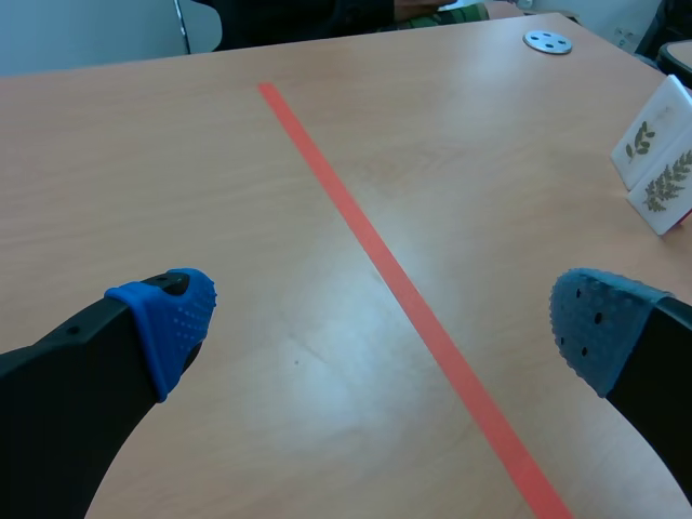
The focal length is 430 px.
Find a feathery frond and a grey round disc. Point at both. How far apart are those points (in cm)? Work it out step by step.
Feathery frond: at (668, 187), depth ≈ 37.6 cm
Grey round disc: at (546, 40), depth ≈ 59.4 cm
Difference in the image plane ≈ 25.0 cm
Depth difference = 59.4 − 37.6 = 21.8 cm
Distance = √(difference in the image plane² + depth difference²) = √(25.0² + 21.8²) = 33.2 cm
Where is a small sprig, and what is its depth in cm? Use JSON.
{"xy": [646, 138], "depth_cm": 40.5}
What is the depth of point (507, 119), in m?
0.473
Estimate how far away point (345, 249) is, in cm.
34.1
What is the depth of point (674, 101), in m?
0.379
